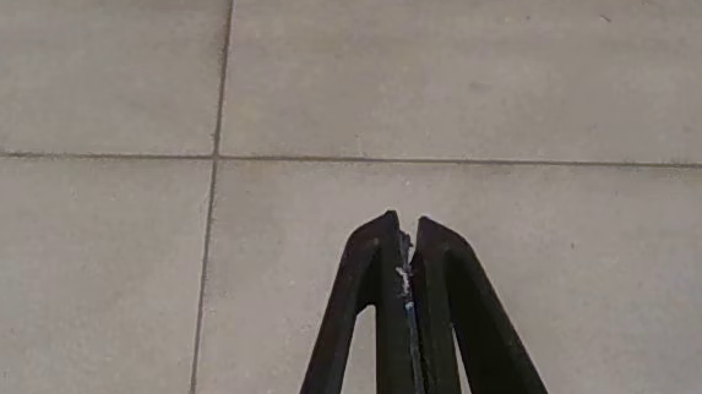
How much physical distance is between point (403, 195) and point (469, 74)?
14.5cm

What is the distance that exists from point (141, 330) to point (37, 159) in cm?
20.5

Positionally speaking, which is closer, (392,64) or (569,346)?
(569,346)

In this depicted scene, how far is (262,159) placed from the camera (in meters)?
0.773

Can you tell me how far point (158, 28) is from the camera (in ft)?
2.729

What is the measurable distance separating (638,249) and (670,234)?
3.3 centimetres

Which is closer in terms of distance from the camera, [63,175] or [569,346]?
[569,346]

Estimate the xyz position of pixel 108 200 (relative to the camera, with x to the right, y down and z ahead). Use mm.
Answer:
(-228, 3, 759)

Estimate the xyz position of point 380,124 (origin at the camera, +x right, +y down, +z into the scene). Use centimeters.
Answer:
(2.8, -6.9, 78.5)

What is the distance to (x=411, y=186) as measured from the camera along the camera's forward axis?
0.760 metres

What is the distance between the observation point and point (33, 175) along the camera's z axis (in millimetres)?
771

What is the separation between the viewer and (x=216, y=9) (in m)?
0.840

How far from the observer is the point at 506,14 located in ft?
2.723

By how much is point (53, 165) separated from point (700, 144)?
24.13 inches

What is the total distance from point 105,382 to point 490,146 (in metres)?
0.414

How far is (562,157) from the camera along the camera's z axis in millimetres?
768

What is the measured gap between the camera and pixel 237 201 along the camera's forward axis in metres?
0.757

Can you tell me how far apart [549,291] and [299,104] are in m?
0.296

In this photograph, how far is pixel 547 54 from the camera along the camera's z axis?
81.1 cm

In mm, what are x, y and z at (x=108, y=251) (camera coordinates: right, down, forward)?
(-224, 50, 739)
